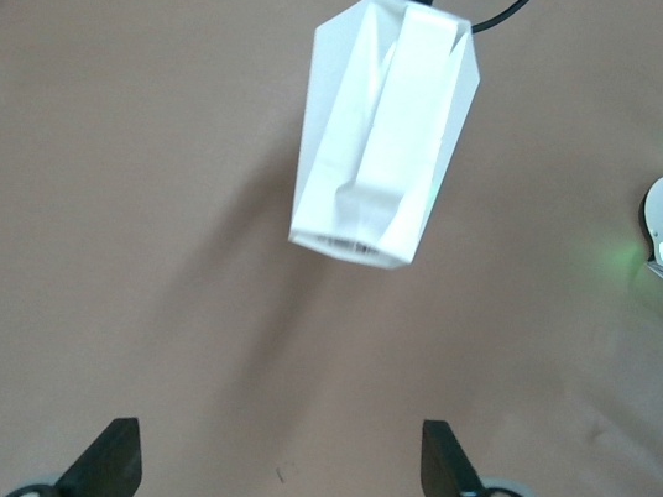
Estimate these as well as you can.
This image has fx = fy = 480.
From the viewpoint of this photo, the spot at <273, 97> is 0.68 m away.
Of the two, the spot at <397, 36> and the spot at <229, 422>, the farther is the spot at <229, 422>.
The range from the camera to the spot at <306, 40> is 0.71 m.
The real-world distance between the spot at <273, 97> and the spot at <229, 422> is approximately 0.44 m.
Looking through the camera, the spot at <32, 85> is about 0.61 m away.
From where the picture was taken, the spot at <333, 369> is about 0.63 m away.
The camera depth at the spot at <186, 355> is 0.59 m.
